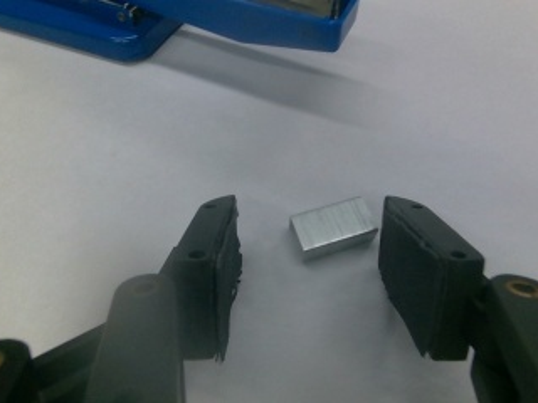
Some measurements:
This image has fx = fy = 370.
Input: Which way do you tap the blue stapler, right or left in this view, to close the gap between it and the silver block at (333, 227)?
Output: right
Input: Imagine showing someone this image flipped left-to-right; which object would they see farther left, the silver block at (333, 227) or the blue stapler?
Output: the silver block
